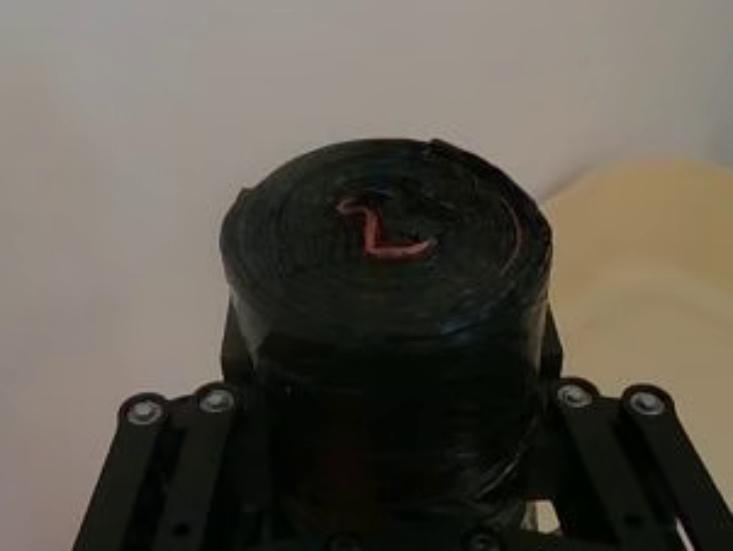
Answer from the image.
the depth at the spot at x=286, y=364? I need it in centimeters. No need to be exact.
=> 14 cm.
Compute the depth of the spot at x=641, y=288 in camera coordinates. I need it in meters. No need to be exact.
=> 0.59 m.
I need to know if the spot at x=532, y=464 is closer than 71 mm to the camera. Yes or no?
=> No.
